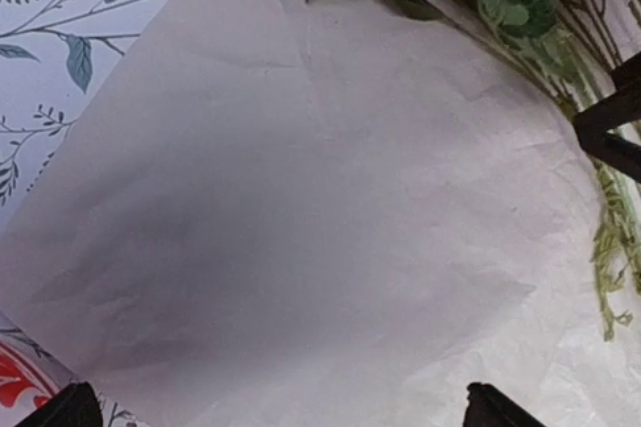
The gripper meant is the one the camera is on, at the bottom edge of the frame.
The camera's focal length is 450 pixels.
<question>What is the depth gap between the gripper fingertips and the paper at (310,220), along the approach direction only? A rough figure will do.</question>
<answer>~11 cm</answer>
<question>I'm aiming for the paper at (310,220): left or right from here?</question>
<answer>right</answer>
